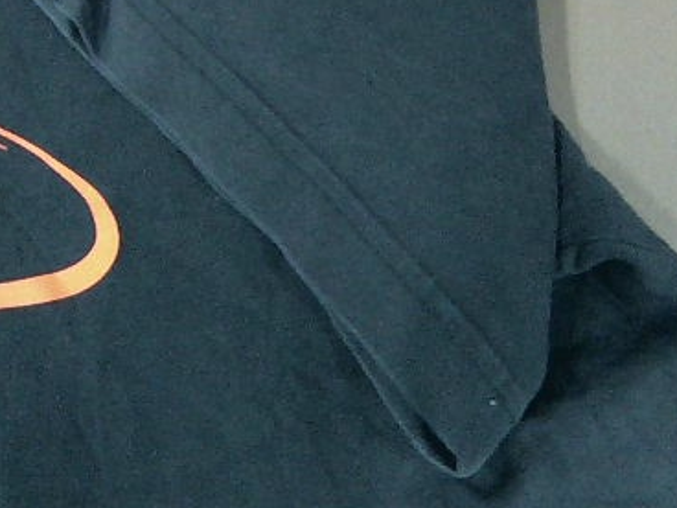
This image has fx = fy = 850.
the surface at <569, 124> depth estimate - 9in
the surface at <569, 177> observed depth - 9in
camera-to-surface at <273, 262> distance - 9in
